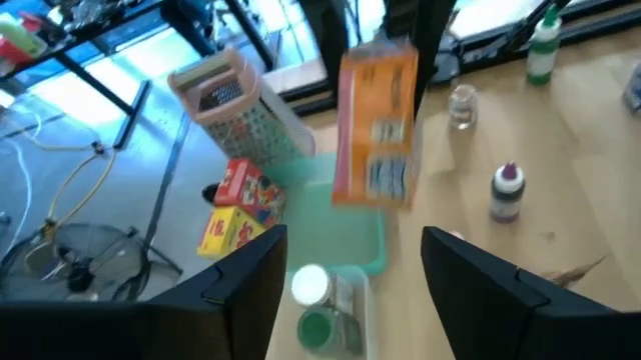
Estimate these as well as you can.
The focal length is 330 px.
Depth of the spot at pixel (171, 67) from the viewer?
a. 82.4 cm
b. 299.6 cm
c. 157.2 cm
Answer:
b
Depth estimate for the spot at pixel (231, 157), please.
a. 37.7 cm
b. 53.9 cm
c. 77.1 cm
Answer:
b
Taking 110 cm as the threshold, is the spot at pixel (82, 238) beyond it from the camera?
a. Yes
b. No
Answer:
a
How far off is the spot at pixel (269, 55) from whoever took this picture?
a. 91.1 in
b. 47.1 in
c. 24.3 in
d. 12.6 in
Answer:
a
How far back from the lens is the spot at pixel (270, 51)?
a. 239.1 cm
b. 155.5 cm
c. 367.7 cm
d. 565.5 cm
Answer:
a
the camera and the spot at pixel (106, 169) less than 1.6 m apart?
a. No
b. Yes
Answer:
a
